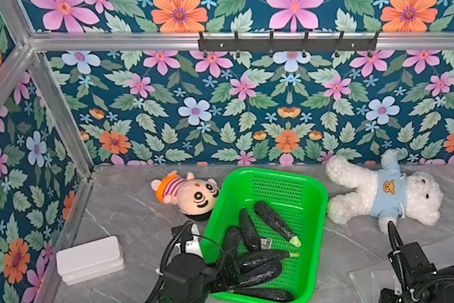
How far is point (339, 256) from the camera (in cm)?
103.9
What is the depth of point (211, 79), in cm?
104.1
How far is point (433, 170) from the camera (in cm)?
123.7
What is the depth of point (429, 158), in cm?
124.7
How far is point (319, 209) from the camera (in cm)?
101.9
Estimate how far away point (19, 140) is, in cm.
95.9
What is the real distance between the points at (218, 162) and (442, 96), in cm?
64.4
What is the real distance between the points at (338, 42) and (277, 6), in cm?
15.5
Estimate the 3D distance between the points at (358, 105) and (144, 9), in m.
0.569
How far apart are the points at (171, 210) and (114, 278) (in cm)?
22.4
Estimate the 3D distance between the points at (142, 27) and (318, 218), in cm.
59.0
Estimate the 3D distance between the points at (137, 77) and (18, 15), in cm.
26.9
